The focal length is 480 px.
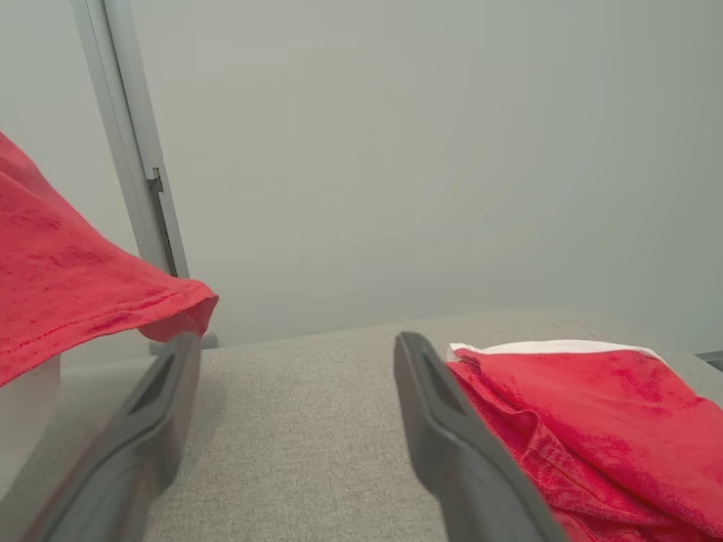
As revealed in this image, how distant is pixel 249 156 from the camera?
2.207 ft

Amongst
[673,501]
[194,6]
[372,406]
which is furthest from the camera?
[194,6]

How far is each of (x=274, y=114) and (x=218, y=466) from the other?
508mm

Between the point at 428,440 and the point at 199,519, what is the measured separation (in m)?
0.209

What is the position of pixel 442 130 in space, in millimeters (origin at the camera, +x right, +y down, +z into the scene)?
(108, -194, 704)

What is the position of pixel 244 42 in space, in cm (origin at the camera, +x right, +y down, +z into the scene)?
(-15.1, -29.5, 62.4)

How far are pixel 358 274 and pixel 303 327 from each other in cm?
12.3

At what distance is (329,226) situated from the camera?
0.726 m

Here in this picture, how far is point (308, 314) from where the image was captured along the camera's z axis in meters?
0.770

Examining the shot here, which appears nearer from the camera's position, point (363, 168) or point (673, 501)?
point (673, 501)

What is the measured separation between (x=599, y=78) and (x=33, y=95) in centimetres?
75.8

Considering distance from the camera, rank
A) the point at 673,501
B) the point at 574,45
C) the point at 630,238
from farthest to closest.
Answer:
the point at 630,238
the point at 574,45
the point at 673,501

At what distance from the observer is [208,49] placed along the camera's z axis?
61.9cm

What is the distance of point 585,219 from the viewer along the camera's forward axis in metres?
0.782

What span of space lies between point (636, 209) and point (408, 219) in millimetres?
343

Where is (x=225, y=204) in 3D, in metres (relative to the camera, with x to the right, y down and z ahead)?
(-0.198, -0.097, 0.689)

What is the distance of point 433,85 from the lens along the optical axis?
681 mm

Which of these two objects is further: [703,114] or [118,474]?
[703,114]

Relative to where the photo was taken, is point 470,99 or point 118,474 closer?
point 118,474

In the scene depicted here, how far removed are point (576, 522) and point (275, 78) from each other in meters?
0.600

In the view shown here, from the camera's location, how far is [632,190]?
2.552 feet

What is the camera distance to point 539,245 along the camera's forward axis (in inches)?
30.97

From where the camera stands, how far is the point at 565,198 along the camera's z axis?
0.766 metres
